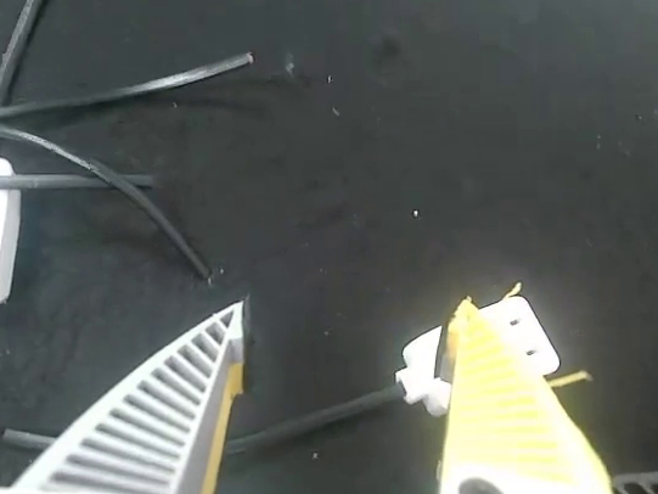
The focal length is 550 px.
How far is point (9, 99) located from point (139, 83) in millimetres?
57

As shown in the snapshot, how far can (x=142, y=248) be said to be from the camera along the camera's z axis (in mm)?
214

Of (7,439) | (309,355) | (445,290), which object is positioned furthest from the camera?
(445,290)

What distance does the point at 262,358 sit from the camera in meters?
0.203

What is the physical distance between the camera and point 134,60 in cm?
26.9

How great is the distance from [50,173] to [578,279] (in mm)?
234

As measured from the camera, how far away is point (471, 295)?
24.0cm

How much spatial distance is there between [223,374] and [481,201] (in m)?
0.194

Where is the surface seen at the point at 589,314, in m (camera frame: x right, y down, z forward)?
(0.114, 0.030, 0.249)

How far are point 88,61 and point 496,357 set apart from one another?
0.789ft

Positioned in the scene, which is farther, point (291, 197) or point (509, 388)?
point (291, 197)

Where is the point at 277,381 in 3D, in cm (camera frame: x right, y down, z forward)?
(-1.9, 4.9, 20.0)

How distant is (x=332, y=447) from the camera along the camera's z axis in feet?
0.636

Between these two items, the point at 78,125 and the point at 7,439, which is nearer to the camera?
the point at 7,439

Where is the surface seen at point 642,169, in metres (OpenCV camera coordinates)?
(0.170, -0.042, 0.307)

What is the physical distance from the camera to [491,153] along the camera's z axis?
0.947 ft

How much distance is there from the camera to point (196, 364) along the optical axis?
0.106 m

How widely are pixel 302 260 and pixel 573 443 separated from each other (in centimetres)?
15.3

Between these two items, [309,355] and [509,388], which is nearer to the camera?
[509,388]

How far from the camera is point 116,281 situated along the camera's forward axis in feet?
0.669

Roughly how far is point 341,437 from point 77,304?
0.105m

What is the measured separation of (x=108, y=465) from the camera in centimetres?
8.0

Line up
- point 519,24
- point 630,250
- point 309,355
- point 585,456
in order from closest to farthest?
point 585,456 < point 309,355 < point 630,250 < point 519,24
